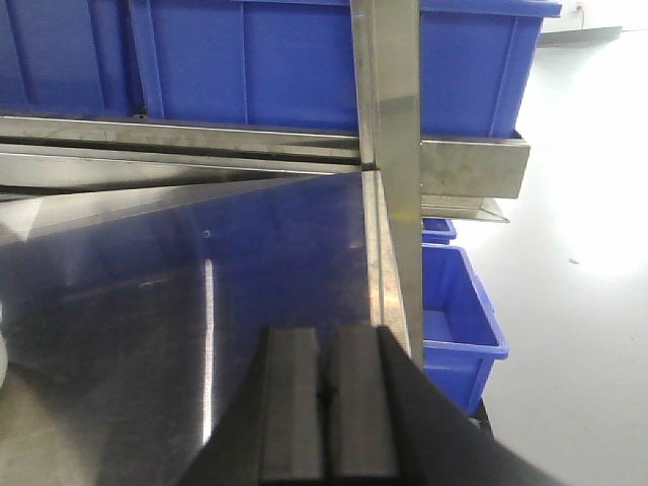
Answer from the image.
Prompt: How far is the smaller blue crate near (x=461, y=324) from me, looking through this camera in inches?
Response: 42.6 inches.

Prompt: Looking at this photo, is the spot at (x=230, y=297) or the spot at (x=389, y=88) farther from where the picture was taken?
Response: The spot at (x=389, y=88).

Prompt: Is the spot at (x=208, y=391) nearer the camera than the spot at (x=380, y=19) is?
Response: Yes.

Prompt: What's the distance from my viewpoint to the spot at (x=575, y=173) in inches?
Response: 92.8 inches.

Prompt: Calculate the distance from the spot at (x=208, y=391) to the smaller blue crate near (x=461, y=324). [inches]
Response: 34.5 inches.

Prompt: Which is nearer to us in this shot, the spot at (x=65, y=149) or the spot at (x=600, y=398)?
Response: The spot at (x=65, y=149).

